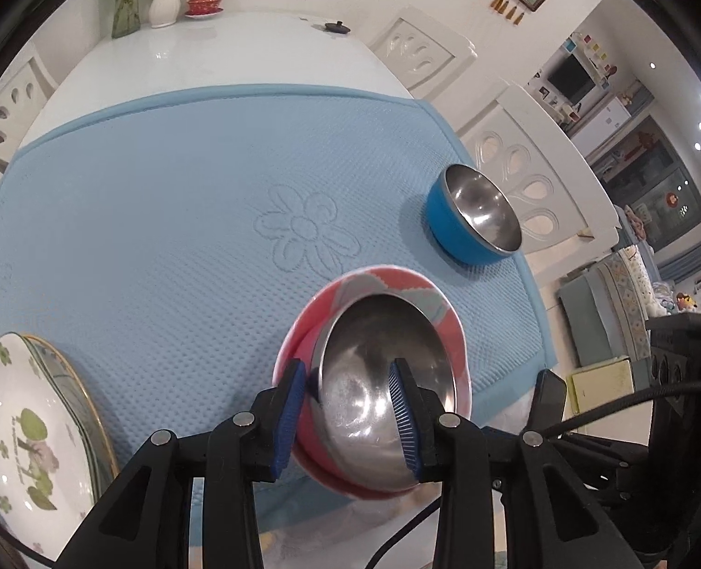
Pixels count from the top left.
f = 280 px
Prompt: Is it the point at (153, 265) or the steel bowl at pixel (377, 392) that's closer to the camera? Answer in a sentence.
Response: The steel bowl at pixel (377, 392) is closest.

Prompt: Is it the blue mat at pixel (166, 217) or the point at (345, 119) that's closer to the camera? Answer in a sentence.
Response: The blue mat at pixel (166, 217) is closest.

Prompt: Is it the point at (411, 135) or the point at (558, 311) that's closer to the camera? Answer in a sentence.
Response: The point at (411, 135) is closest.

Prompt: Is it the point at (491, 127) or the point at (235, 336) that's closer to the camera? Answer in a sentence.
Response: The point at (235, 336) is closest.

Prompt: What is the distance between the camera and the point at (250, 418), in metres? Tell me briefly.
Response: Maybe 0.076 m.

